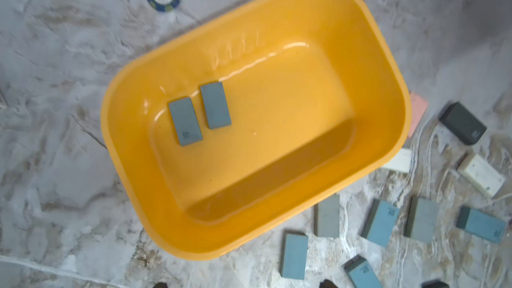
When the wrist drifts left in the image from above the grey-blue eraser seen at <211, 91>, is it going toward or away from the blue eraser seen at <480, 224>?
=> Away from.
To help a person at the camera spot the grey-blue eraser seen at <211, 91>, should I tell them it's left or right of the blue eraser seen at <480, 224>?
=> Left.
